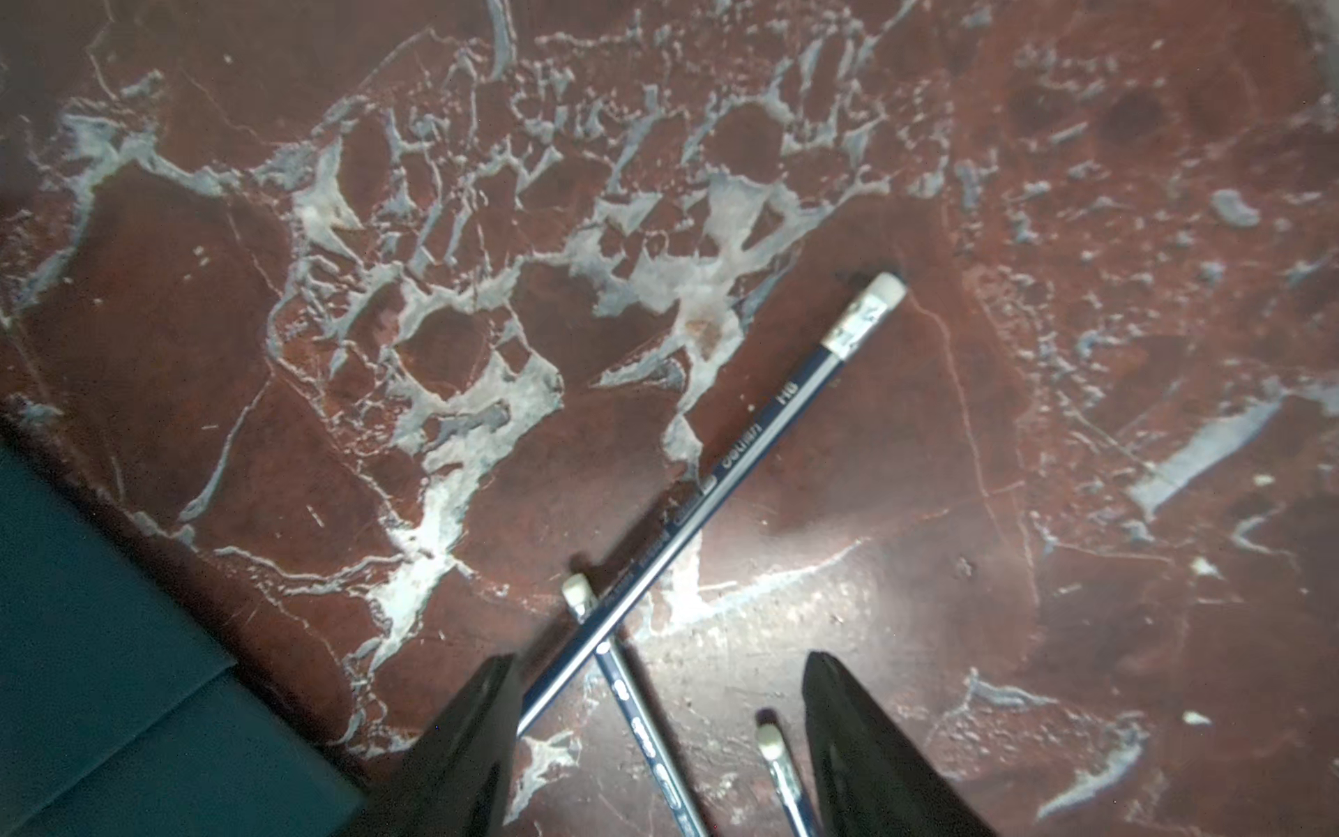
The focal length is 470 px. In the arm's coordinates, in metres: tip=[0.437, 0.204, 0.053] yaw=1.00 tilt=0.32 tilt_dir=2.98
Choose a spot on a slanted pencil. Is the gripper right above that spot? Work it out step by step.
Slanted pencil: at (731, 463)
Spot straight below the gripper: (678, 585)
Gap right in the image ≈ 0.013 m
Gap up in the image ≈ 0.035 m
Image right, in the arm's axes = (cos(yaw), sin(yaw)) = (cos(1.00), sin(1.00)) = (0.540, 0.841)
Image up, in the arm's axes = (-sin(yaw), cos(yaw)) = (-0.841, 0.540)
Move = gap right · image right + gap up · image up = 0.013 · (0.540, 0.841) + 0.035 · (-0.841, 0.540) = (-0.022, 0.030) m
Target = tip + move = (0.437, 0.204) + (-0.022, 0.030) = (0.415, 0.234) m
Distance to move = √((-0.022)² + 0.030²) = 0.037 m
Lined up (within 0.02 m)? 0.037 ≥ 0.02, so no
